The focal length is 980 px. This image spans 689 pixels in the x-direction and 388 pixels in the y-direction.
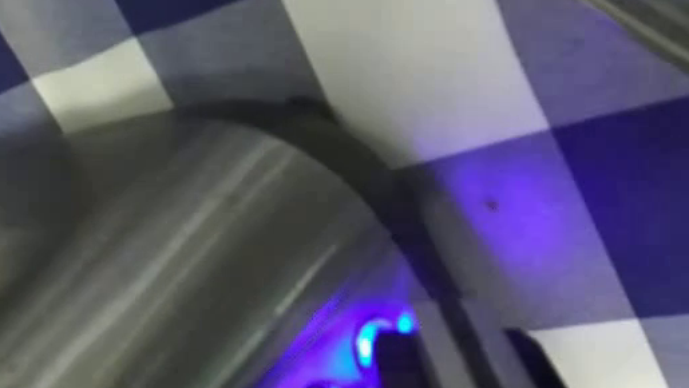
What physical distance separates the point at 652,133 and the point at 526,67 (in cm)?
2.5

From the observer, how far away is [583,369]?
21.3 centimetres

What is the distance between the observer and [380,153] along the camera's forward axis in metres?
0.208

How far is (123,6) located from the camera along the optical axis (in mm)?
218

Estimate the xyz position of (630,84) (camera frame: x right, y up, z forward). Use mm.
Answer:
(49, 19, 176)

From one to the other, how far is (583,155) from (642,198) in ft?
0.043

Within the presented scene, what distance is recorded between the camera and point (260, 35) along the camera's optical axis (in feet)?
0.674

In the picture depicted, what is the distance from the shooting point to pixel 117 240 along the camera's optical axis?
0.168m

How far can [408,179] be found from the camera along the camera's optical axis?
20.8 cm

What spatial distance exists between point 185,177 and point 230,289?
0.028 meters

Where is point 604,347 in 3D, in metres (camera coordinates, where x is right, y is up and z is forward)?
(0.054, -0.032, 0.208)

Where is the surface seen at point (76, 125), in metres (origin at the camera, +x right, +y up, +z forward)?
(-0.068, 0.017, 0.245)

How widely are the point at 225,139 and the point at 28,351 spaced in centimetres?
6.0

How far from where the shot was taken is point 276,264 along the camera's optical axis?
0.559 ft

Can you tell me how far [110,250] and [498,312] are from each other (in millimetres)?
90

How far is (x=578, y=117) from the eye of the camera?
0.601 feet

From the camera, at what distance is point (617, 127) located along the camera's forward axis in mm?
181
